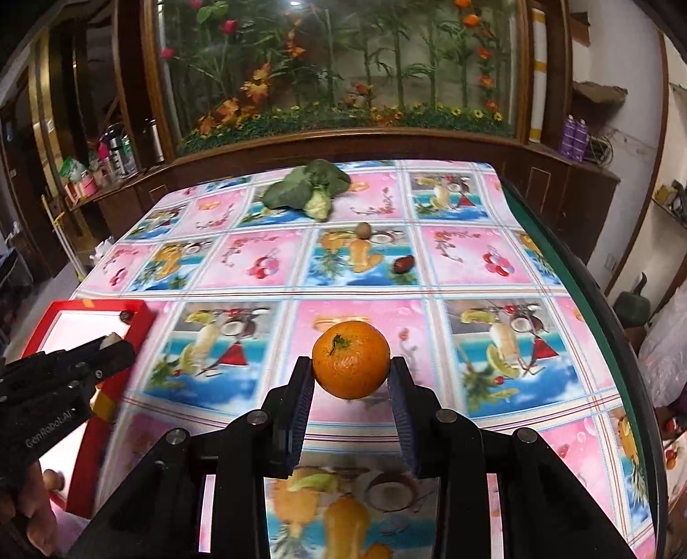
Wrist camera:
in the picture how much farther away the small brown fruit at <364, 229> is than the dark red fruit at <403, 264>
5.5 cm
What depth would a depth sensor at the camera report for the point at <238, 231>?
41.9 cm
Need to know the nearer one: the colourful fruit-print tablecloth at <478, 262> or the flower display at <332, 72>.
the colourful fruit-print tablecloth
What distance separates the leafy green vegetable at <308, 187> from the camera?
39.8 cm
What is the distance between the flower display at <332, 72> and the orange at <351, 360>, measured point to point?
132.4 cm
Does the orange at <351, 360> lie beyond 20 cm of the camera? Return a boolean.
false
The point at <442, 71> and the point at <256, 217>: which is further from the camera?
the point at <442, 71>
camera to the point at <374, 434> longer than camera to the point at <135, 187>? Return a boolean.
false
